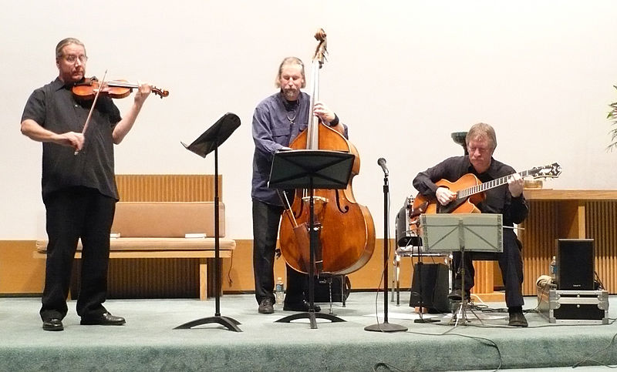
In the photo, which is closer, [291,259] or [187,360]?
[187,360]

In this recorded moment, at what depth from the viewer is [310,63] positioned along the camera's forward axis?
6684mm

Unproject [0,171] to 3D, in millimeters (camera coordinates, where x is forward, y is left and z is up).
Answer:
(6457, 2654, 126)

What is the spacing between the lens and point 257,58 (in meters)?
6.73

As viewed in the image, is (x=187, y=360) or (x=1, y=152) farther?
(x=1, y=152)

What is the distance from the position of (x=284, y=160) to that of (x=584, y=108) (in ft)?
13.7

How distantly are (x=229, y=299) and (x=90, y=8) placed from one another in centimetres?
282

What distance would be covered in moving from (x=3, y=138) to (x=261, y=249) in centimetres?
294

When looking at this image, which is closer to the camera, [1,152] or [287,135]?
[287,135]

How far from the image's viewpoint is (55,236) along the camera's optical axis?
4129mm

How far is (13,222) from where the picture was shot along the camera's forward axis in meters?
6.45

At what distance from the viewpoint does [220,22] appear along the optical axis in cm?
669

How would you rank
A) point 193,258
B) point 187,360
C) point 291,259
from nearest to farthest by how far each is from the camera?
point 187,360 < point 291,259 < point 193,258

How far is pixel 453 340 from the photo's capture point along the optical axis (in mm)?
3729

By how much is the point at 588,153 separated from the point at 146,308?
4.29m

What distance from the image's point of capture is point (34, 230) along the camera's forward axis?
6449 mm

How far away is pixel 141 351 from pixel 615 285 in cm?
455

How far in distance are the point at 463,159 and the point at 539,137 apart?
2.56m

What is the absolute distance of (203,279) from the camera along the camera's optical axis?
19.8ft

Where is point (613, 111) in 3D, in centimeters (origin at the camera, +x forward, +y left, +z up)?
(675, -274, 67)

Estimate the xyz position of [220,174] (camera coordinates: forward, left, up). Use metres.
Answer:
(6.66, 0.78, 0.10)

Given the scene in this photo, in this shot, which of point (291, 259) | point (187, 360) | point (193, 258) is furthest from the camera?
point (193, 258)

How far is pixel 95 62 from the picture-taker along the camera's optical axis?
657 centimetres
